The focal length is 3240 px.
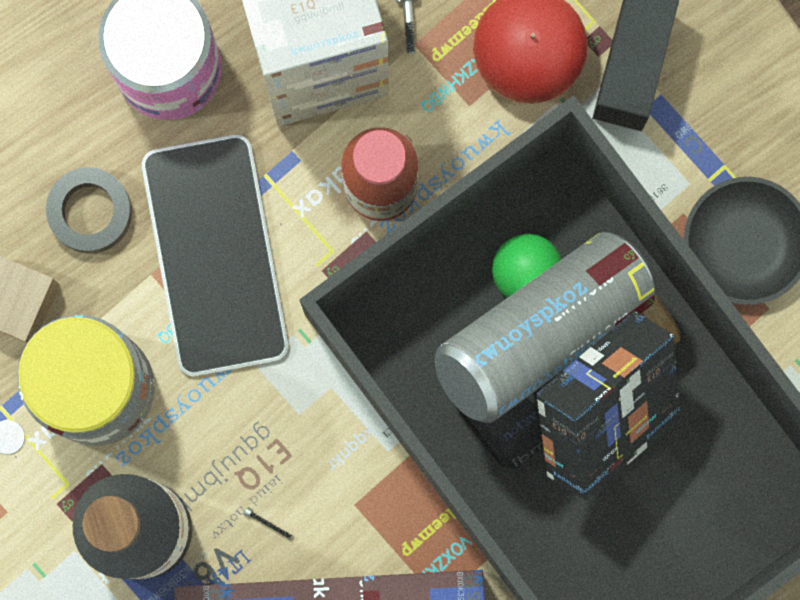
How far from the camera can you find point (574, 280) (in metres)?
1.876

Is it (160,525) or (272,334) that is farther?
(272,334)

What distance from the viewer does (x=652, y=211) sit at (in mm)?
1888

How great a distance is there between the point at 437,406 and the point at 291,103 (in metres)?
0.211

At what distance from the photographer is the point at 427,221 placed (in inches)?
75.02

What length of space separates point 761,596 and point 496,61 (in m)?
0.361

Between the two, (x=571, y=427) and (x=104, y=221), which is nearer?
(x=571, y=427)

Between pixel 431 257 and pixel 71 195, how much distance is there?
226 millimetres

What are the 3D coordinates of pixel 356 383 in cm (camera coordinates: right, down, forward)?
(-2.7, 5.1, 197.9)

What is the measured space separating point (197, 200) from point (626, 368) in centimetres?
30.7

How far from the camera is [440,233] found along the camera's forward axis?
2.004m

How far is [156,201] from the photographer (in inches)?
78.77

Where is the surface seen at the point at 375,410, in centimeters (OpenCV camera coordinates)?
(-1.5, 6.8, 199.8)

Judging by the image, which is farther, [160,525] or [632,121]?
[632,121]

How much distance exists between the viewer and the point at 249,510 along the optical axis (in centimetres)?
198.7

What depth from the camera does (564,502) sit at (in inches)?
78.36

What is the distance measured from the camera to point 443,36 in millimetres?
2018

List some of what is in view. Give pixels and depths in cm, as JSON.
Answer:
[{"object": "ball", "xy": [522, 262], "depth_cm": 196.0}]
